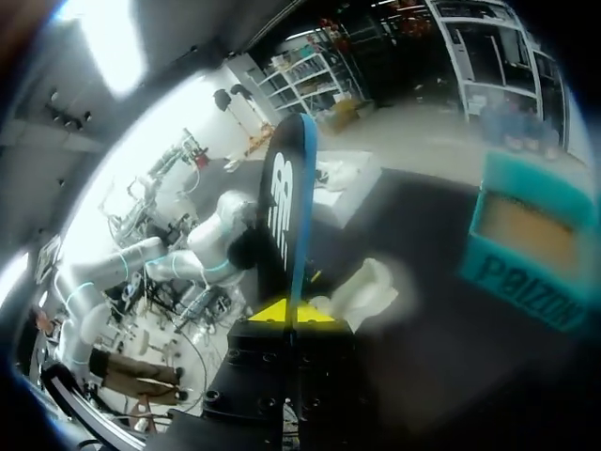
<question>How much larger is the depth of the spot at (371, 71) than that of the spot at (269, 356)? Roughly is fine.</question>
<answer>9 feet.</answer>
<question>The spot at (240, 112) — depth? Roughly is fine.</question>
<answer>14 feet.</answer>
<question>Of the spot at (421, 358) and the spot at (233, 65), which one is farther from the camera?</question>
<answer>The spot at (233, 65).</answer>
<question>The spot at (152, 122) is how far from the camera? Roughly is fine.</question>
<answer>10 feet.</answer>
